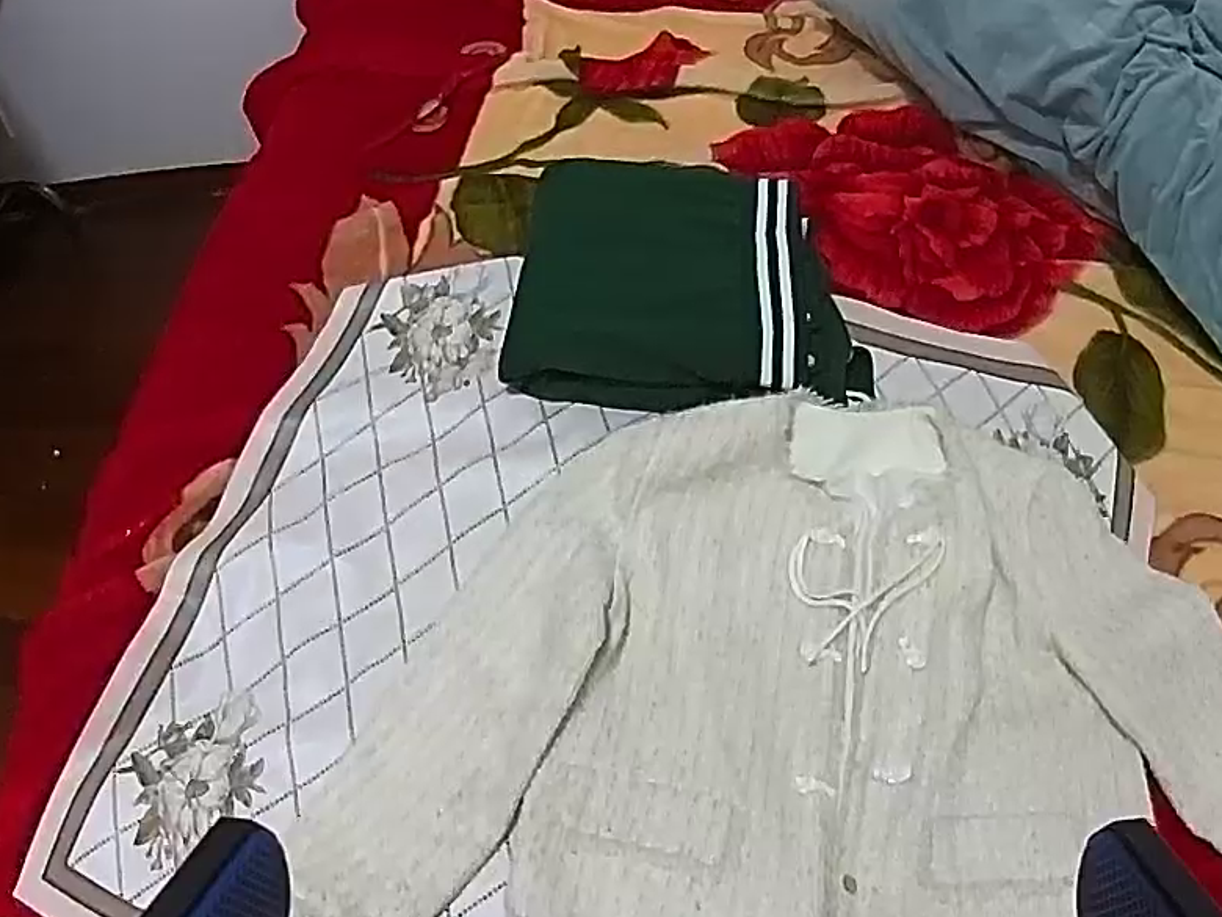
(1) I need to know whether the green garment located at 666,289 is narrow enough for fingers that open to 5 inches. Is it? Reply YES or NO.
Solution: NO
(2) Using the wrist camera's axes, express the position of the cream fuzzy cardigan located at 796,693 relative to the green garment located at 666,289 as left/right, up/down and forward/back distances.
Solution: 4.3 inches right, 14.3 inches down, 4.8 inches back
